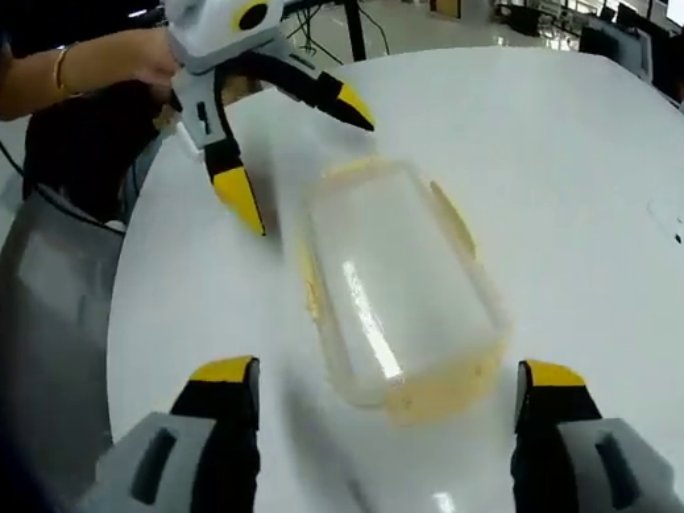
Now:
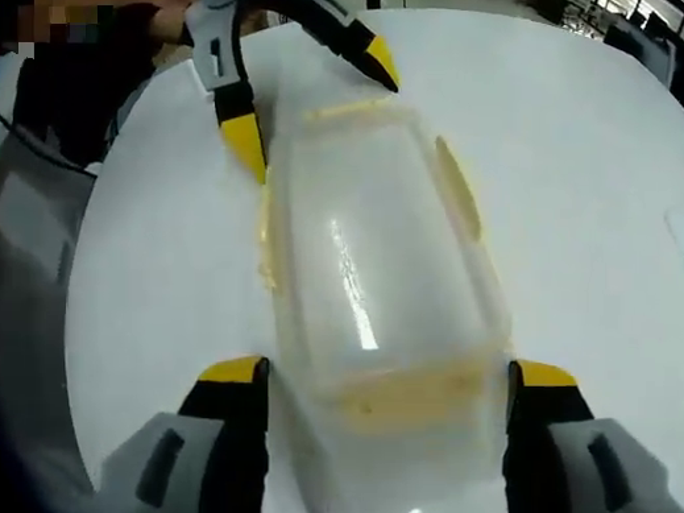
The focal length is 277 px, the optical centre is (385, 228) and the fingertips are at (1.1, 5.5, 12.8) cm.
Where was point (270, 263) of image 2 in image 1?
[314, 302]
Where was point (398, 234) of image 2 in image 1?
[407, 265]
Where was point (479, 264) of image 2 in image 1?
[478, 277]
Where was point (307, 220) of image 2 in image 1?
[333, 267]
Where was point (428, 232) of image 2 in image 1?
[433, 259]
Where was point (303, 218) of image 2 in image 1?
[330, 265]
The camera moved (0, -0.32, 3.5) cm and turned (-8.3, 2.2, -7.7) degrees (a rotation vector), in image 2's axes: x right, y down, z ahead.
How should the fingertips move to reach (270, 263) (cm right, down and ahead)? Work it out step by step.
Match in image 1: (314, 302)
Lens distortion: too large to triangulate
Depth by eye ≈ 14.1 cm
Right of the camera ≈ -6.3 cm
Down from the camera ≈ 1.9 cm
From the fingertips = (right, down, depth) - fingertips = (-6.3, 1.9, 14.1) - (1.1, 5.5, 12.8) = (-7.4, -3.6, 1.3) cm
Between the fingers? no
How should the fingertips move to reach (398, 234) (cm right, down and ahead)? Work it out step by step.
Match in image 1: (407, 265)
Lens distortion: small
With the camera's turn undone = (407, 265) rotated by (8.3, -2.2, 7.7) degrees = (394, 227)
Parallax in y = 227 - 234 = -7 px, too small to triangulate
Depth by eye ≈ 15.0 cm
Right of the camera = (x - centre x) × depth / focal length = (398 - 385) × 15.0 / 277 = 0.7 cm
Down from the camera = (y - centre y) × depth / focal length = (234 - 228) × 15.0 / 277 = 0.3 cm
From the fingertips = (right, down, depth) - fingertips = (0.7, 0.3, 15.0) - (1.1, 5.5, 12.8) = (-0.4, -5.2, 2.2) cm
Between the fingers? no
